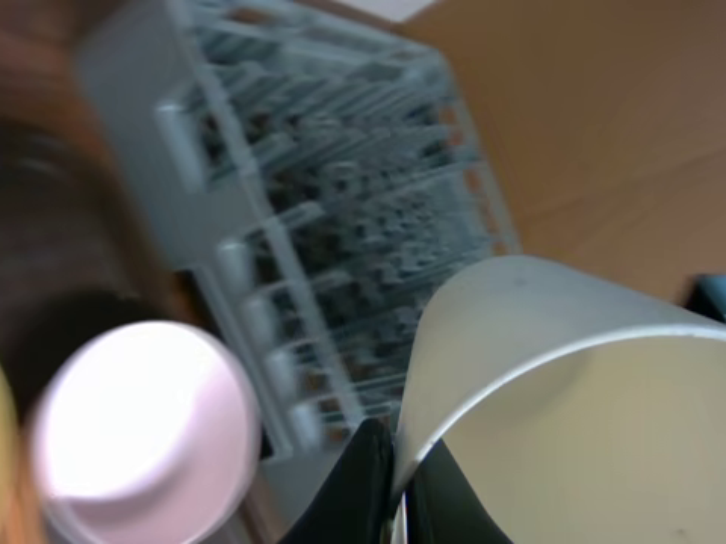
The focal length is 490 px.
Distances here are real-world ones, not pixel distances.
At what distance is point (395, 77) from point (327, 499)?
0.687 m

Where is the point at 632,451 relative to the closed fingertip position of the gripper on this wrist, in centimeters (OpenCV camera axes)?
(6.2, 1.1, 2.3)

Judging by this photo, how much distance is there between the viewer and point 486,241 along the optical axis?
73.3 cm

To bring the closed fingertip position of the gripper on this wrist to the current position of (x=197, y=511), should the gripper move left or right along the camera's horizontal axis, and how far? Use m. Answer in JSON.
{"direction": "left", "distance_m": 0.099}

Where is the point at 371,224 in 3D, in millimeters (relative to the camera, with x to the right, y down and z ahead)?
(11, -55, 571)

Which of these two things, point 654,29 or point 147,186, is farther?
point 654,29

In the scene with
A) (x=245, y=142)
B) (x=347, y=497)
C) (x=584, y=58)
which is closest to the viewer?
(x=347, y=497)

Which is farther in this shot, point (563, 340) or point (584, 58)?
point (584, 58)

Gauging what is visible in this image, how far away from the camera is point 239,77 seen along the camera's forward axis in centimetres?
45.7

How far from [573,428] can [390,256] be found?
0.459 meters

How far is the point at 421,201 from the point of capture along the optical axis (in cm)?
68.6

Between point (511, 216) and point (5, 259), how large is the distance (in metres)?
0.766

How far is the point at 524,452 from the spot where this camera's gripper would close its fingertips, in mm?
62

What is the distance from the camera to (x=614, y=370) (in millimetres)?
125

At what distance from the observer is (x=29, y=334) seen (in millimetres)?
274

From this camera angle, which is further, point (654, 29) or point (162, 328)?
point (654, 29)

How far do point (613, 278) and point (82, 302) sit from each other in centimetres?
79.7

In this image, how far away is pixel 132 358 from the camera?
28.7cm

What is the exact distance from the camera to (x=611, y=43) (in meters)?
0.726

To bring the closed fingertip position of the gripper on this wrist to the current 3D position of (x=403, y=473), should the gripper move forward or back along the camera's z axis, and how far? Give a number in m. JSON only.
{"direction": "back", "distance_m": 0.021}

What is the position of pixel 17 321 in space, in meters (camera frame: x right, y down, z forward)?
(-0.184, 0.026, 0.272)

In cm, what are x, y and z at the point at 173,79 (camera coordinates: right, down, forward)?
(-11.7, -12.0, 31.1)

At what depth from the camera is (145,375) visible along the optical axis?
0.301m

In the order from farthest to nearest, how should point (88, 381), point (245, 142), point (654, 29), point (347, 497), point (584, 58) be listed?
point (584, 58) → point (654, 29) → point (245, 142) → point (88, 381) → point (347, 497)

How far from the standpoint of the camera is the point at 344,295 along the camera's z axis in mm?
492

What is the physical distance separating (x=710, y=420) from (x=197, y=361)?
273 mm

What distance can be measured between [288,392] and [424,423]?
27.5cm
